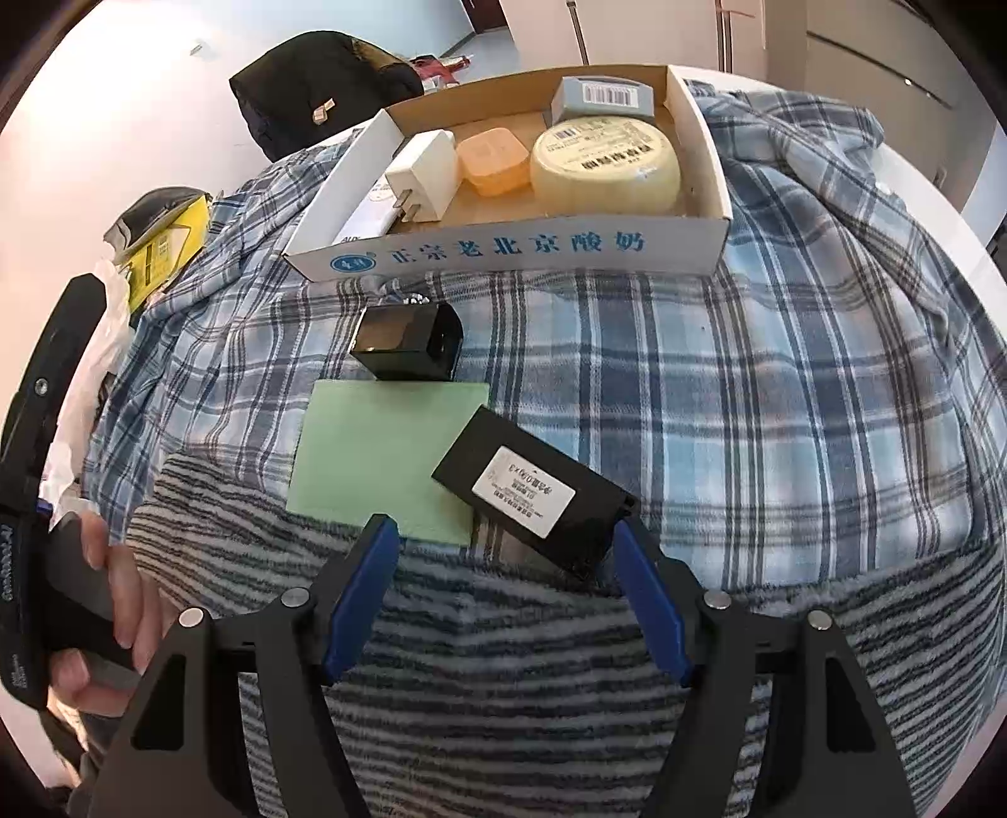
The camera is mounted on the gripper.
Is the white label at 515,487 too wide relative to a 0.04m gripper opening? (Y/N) N
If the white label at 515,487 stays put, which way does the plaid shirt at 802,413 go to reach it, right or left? Left
